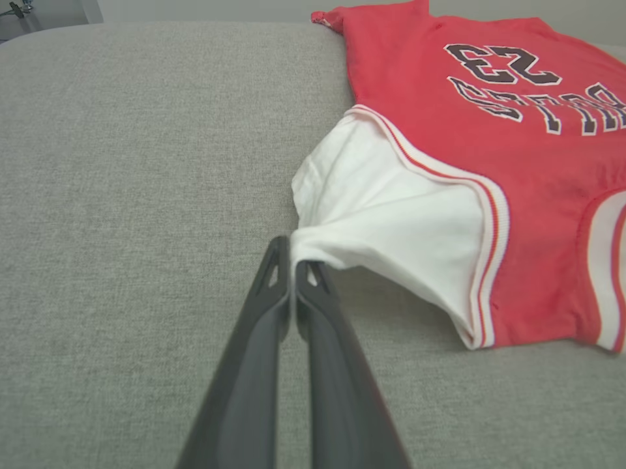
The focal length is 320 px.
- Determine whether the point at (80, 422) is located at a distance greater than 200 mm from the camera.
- nope
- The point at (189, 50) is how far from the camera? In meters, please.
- 0.267 m
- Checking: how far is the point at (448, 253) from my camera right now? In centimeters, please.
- 14.3 cm
